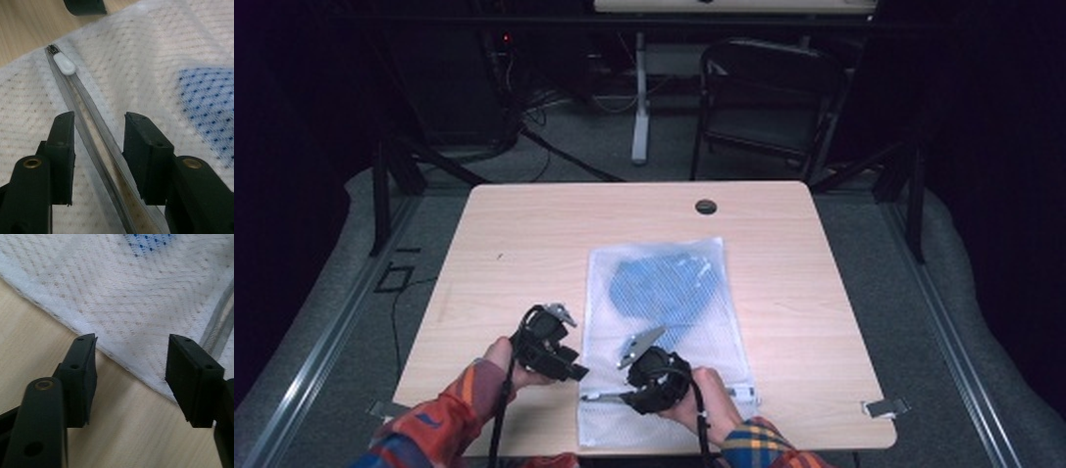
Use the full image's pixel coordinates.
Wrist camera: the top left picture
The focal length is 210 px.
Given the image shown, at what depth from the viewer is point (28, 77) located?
0.489 feet

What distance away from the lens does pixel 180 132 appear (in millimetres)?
148

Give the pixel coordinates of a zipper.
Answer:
[64, 64]

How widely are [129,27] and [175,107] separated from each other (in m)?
0.070

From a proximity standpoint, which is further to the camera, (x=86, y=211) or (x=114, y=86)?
(x=114, y=86)

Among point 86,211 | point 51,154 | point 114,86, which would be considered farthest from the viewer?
point 114,86

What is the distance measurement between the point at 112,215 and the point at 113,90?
0.267 ft

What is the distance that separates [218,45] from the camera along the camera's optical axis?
6.64 inches

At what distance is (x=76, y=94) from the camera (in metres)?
0.149

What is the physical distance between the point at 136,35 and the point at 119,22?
0.058 ft

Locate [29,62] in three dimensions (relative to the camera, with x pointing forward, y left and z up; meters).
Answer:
(0.153, 0.066, 0.042)

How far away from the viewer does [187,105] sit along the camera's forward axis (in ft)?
0.493

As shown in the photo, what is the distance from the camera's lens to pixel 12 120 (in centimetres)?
13.9

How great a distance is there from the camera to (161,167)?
0.220 ft

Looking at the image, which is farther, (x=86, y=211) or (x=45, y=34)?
(x=45, y=34)

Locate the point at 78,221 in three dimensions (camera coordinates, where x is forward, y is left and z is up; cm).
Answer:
(12.7, 2.3, -6.4)

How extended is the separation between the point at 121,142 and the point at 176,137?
0.036 m

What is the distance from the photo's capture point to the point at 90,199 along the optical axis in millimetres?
131
